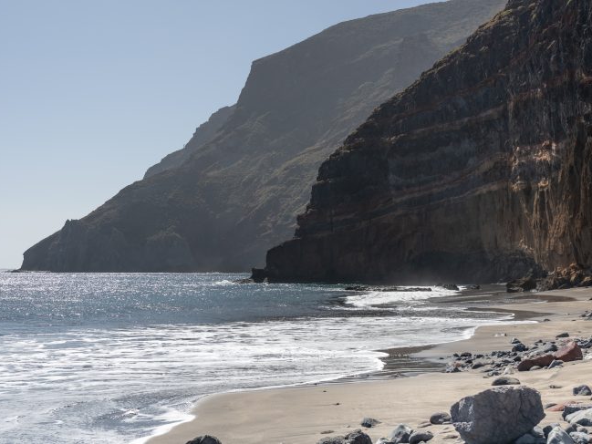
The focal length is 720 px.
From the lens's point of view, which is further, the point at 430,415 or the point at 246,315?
the point at 246,315

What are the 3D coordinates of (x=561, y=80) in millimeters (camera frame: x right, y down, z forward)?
(26913, -14340, 73819)

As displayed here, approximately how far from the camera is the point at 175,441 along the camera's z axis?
13492 mm

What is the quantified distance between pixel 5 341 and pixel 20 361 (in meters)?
10.4

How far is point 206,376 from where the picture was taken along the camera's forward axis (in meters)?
22.1

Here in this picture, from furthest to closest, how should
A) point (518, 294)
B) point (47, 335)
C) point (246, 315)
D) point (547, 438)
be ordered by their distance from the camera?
point (518, 294)
point (246, 315)
point (47, 335)
point (547, 438)

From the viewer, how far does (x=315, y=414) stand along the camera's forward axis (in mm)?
14846

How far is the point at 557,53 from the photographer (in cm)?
7551

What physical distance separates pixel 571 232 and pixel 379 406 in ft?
171

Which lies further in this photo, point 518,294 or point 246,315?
point 518,294

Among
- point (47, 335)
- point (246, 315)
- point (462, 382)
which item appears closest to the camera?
point (462, 382)

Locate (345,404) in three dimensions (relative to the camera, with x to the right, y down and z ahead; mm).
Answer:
(1064, 3944, 15647)

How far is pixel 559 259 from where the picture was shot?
228ft

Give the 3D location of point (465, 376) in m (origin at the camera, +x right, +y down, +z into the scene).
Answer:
(4.21, 3.83, 18.02)

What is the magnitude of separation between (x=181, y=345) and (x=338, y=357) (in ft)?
28.6

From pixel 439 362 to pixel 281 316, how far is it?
2889cm

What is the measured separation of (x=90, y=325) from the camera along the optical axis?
46670 mm

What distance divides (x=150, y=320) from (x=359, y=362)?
98.5 feet

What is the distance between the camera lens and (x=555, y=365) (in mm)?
16234

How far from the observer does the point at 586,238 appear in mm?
57681

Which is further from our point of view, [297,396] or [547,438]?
[297,396]

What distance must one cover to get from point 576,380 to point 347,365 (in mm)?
11386

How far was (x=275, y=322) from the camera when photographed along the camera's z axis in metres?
45.8
